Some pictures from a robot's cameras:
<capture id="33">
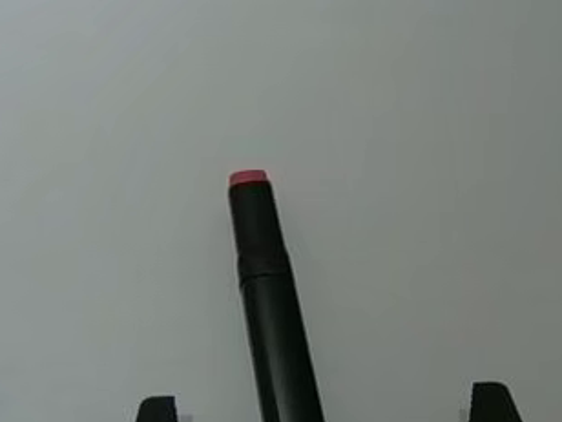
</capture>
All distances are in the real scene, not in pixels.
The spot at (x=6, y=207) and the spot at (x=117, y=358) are 0.06 meters apart.
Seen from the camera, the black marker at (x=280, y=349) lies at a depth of 0.20 meters.
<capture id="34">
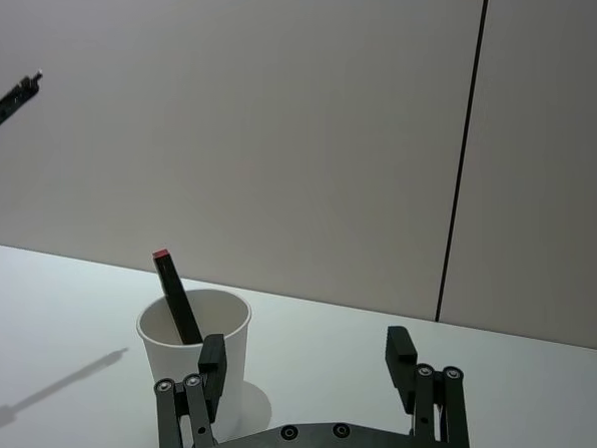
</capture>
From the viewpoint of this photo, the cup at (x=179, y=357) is 0.28 meters away.
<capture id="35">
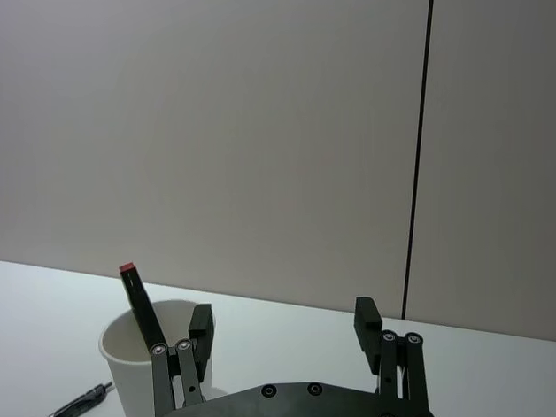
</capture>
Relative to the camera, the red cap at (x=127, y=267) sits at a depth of 0.31 meters.
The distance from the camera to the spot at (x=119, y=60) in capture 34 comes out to 0.53 meters.
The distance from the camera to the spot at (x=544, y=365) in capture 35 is 0.39 meters.
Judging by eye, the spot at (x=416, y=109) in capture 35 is 0.40 meters from the camera.
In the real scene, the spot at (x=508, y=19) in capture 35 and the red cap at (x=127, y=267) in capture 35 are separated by 0.44 meters, point to point.
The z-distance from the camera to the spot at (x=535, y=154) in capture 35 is 0.38 meters.
